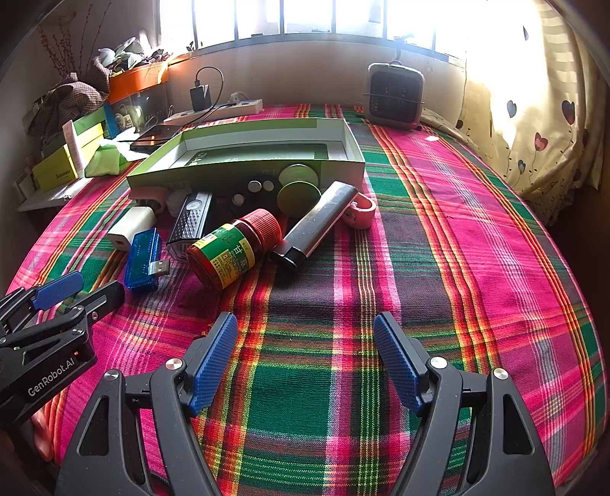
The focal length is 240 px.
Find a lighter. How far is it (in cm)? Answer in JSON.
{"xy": [317, 223], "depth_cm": 15.3}
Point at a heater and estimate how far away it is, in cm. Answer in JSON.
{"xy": [395, 95], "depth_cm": 34.3}
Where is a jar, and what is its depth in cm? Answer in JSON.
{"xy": [233, 248], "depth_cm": 12.6}
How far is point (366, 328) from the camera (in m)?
0.121
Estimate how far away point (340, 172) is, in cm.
18.8
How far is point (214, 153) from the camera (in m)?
0.285
